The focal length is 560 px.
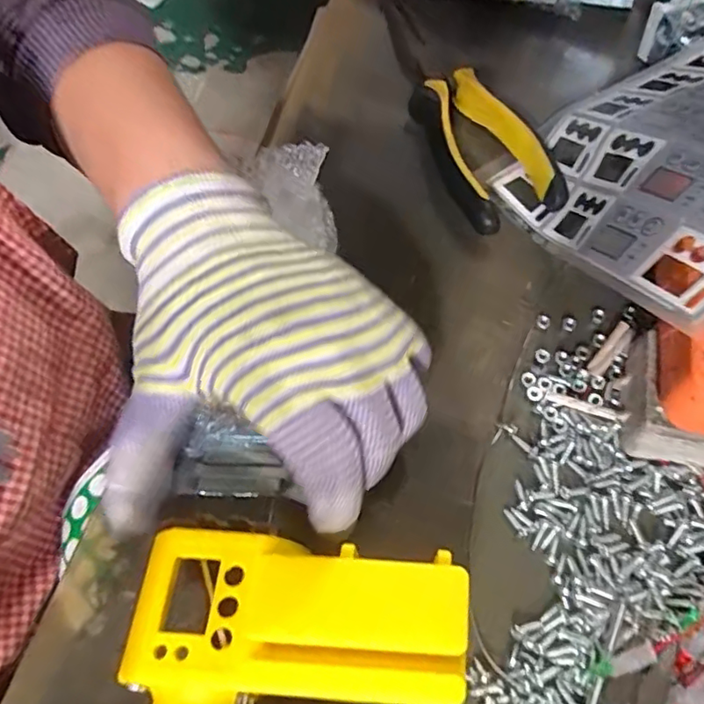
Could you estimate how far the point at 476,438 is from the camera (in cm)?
25.6

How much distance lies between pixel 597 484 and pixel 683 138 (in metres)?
0.162

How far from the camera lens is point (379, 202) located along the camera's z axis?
1.070 ft

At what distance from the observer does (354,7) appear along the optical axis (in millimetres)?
390

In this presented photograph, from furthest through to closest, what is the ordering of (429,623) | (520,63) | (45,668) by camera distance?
(520,63) → (45,668) → (429,623)

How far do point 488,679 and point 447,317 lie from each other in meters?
0.169

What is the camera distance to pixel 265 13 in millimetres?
1624

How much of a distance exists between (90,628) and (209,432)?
0.303ft

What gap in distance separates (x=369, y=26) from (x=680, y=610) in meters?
0.377

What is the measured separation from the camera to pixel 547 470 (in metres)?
0.242

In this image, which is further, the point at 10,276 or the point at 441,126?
the point at 441,126

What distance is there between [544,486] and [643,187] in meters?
0.142

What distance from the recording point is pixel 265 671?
173 mm

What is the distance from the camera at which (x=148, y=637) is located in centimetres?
18.3

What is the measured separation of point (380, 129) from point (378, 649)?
28.4 cm

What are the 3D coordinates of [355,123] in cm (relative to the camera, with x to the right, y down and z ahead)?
(0.5, -13.3, 35.2)

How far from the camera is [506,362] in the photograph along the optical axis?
273mm

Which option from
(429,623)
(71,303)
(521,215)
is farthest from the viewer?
(521,215)

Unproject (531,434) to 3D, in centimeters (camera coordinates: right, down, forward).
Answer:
(8.5, 3.9, 25.2)

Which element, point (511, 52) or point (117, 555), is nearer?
point (117, 555)

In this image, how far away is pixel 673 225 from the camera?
0.224m

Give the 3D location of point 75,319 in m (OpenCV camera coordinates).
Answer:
(-0.116, -0.012, 0.261)

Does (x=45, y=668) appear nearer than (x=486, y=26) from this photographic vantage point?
Yes
